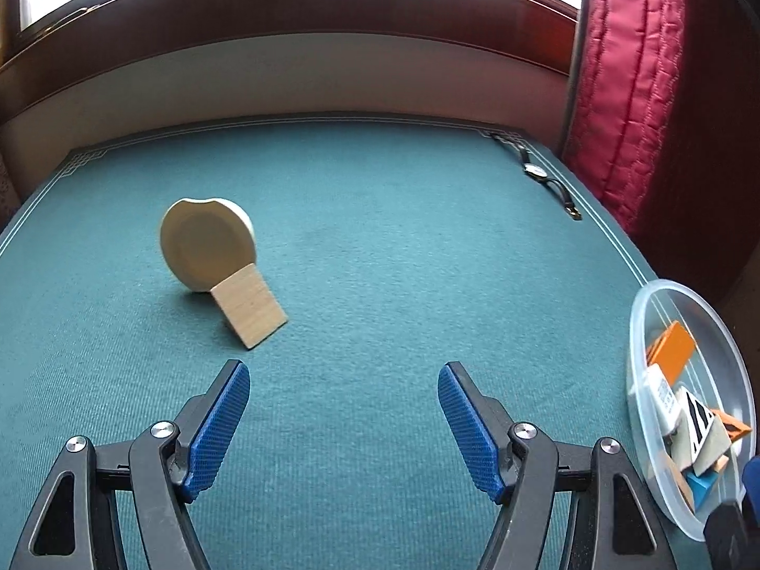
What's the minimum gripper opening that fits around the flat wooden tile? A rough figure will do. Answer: ~3 centimeters
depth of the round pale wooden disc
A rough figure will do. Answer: ~18 centimeters
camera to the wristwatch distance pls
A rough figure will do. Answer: ~31 centimeters
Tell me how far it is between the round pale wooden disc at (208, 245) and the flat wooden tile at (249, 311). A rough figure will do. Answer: ~5 centimeters
